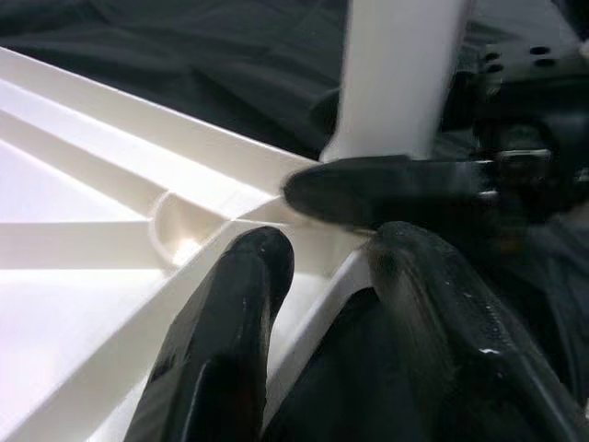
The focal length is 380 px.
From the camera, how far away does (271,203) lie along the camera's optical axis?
0.15m

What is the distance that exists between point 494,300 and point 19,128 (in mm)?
248

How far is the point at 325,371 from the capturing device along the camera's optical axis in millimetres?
121

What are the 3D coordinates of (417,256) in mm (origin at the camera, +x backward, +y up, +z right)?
(-75, -7, 24)

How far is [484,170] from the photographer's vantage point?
103 millimetres

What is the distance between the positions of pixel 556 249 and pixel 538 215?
4.9 centimetres

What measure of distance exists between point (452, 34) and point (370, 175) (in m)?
0.05

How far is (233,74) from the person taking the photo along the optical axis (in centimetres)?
25.6

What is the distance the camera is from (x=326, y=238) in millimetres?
142

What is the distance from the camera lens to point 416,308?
68 millimetres

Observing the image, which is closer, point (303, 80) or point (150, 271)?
point (150, 271)

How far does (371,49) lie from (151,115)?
13.0cm

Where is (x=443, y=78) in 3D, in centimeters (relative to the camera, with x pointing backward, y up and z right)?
(-11.4, 4.4, 4.5)

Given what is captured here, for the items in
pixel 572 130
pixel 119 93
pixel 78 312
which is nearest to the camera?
pixel 572 130

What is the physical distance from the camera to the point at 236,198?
16.7 centimetres

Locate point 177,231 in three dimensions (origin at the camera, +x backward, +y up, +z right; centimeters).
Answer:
(-16.7, -0.5, -5.3)

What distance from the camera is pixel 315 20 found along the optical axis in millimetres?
307

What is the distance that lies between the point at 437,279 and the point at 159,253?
120 millimetres

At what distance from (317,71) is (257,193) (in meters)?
0.13

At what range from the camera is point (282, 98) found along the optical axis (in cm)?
23.4

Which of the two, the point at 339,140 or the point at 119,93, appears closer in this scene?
the point at 339,140

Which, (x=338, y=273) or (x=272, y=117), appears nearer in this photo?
(x=338, y=273)

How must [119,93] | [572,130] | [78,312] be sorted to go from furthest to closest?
[119,93]
[78,312]
[572,130]
